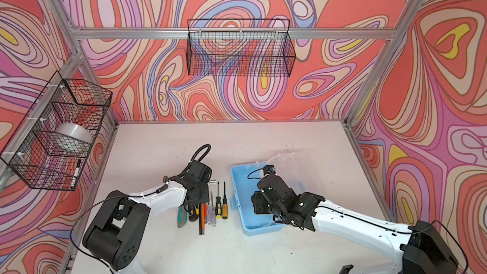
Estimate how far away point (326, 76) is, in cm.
110.1
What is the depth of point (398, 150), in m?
0.931
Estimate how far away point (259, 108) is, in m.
1.232
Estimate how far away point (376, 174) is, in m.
1.082
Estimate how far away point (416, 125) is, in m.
0.847
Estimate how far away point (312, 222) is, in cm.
57.0
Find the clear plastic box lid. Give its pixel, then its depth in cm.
(292, 168), 95.8 cm
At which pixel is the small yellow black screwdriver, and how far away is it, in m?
(218, 199), 0.957 m
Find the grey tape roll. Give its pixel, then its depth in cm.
(70, 138), 70.7 cm
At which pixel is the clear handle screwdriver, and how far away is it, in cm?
(211, 211), 92.5 cm
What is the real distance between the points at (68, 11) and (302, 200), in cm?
98.6
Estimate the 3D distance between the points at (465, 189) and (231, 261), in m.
0.706
